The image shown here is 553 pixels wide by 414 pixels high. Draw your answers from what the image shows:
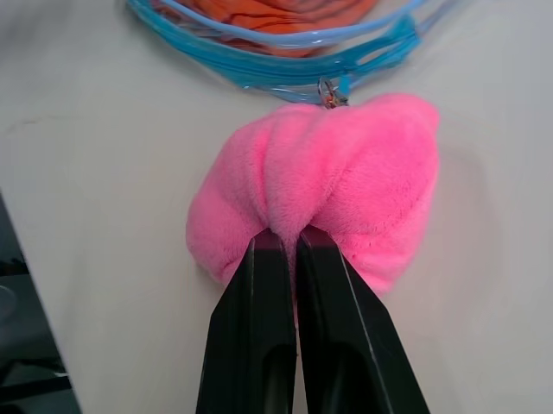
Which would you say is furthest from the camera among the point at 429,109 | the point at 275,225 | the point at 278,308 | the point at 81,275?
the point at 81,275

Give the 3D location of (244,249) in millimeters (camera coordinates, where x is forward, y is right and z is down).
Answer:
(99, -8, 13)

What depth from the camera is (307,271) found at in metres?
0.07

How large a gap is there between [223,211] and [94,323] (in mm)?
97

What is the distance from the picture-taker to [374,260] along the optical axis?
98 mm

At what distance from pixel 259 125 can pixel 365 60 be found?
102 mm

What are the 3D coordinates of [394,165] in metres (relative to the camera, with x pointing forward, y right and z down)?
(0.097, 0.035, -0.012)

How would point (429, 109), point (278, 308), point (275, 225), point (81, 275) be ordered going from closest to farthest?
point (278, 308), point (275, 225), point (429, 109), point (81, 275)

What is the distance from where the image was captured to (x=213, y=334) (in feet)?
0.20

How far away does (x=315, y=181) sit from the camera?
0.09 meters

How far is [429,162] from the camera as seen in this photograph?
0.338 ft

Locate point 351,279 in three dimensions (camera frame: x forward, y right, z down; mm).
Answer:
(68, 16, 15)

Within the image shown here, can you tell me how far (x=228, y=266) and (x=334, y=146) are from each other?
0.05 meters

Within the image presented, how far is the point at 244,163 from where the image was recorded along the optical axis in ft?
0.32

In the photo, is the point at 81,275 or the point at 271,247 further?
the point at 81,275

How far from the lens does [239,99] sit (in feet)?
0.66

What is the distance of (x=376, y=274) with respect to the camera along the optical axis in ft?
0.33

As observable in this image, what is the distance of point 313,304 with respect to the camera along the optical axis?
0.07 meters

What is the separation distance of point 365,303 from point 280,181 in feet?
0.12

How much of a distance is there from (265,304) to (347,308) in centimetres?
1.5

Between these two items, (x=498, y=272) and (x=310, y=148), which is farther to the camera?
(x=498, y=272)

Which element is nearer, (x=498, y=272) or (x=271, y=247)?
(x=271, y=247)

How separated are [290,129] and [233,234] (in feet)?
0.11
